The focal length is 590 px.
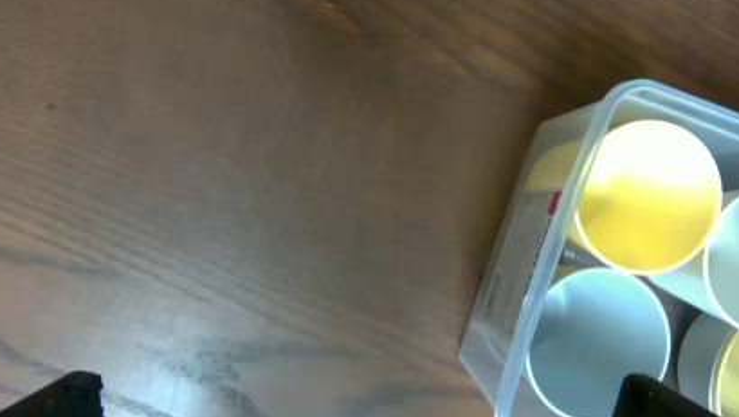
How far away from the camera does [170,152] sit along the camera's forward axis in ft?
1.101

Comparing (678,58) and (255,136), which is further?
(678,58)

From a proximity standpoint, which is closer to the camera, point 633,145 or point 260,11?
point 633,145

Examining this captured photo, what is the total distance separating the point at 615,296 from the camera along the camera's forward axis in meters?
0.315

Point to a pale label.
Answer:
(518, 262)

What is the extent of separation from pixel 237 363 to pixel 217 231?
80 mm

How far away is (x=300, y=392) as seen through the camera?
1.171 ft

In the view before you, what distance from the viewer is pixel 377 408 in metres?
0.366

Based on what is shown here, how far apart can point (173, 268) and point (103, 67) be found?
4.78 inches

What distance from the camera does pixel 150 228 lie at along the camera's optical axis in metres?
0.336

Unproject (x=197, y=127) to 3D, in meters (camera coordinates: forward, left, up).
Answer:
(0.337, 0.100, 0.047)

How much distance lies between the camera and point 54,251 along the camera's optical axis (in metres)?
0.328

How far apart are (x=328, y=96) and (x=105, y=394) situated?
8.60 inches

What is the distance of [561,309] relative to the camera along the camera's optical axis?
0.344 metres

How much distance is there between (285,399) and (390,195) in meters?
0.139

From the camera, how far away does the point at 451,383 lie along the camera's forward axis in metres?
0.373

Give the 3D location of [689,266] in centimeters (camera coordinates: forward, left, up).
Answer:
(30.8, -16.6, -3.0)
